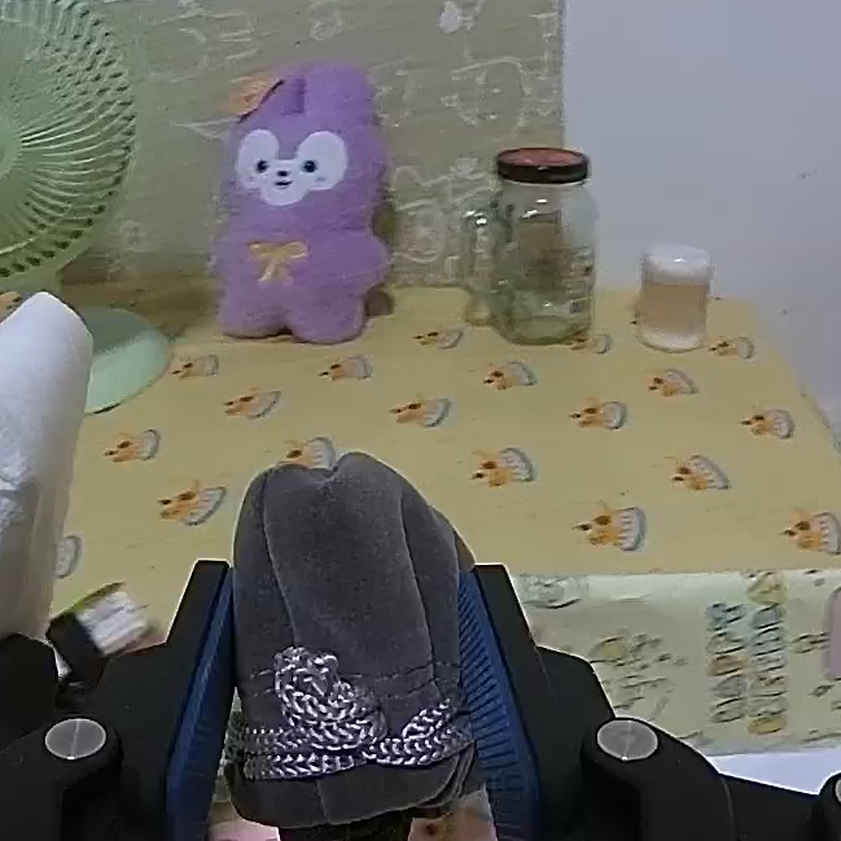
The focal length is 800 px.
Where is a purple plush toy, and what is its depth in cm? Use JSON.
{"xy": [303, 209], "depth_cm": 60.8}
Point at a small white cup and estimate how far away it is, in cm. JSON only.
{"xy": [675, 299], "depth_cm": 58.0}
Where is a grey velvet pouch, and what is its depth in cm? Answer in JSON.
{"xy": [349, 598], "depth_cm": 10.8}
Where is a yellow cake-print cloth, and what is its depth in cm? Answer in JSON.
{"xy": [550, 455], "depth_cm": 47.7}
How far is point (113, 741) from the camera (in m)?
0.077
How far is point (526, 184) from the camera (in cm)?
56.4
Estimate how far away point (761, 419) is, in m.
0.492
